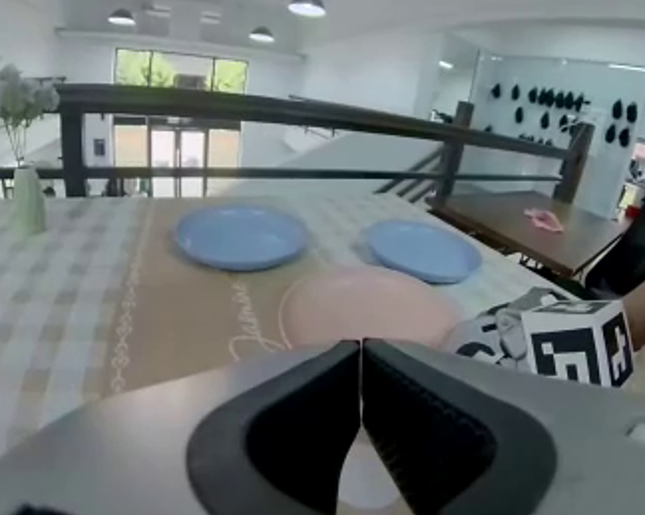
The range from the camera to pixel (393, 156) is 2.69 metres.
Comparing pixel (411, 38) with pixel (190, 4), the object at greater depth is pixel (190, 4).
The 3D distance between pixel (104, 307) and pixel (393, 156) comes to 2.71 metres.
